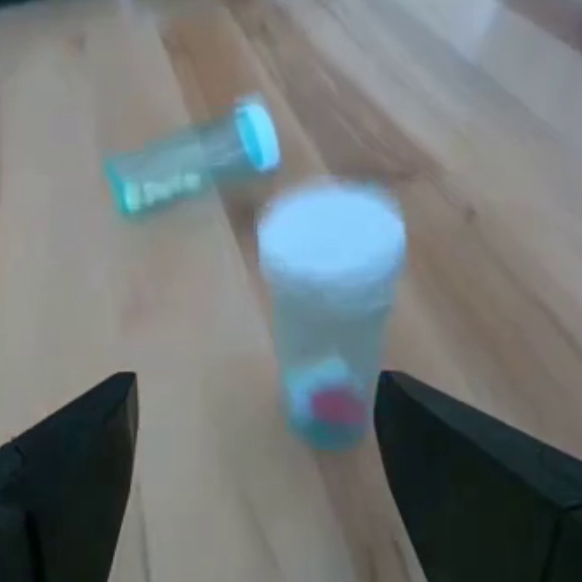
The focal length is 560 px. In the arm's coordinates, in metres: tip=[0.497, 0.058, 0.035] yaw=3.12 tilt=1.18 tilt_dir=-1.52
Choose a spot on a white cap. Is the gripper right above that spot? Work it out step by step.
White cap: at (332, 224)
Going straight down, the gripper lands at: (279, 490)
Offset right in the image: about 0.018 m
Offset up in the image: about 0.021 m
Image right, in the arm's axes = (cos(yaw), sin(yaw)) = (cos(3.12), sin(3.12)) = (-1.000, 0.022)
Image up, in the arm's axes = (-sin(yaw), cos(yaw)) = (-0.022, -1.000)
Move = offset right * image right + offset up * image up = 0.018 * (-1.000, 0.022) + 0.021 * (-0.022, -1.000) = (-0.018, -0.021) m
Target = tip + move = (0.497, 0.058) + (-0.018, -0.021) = (0.479, 0.037) m
Distance to move = sqrt((-0.018)^2 + (-0.021)^2) = 0.028 m
Lined up (within 0.02 m)? 0.028 >= 0.02, so no
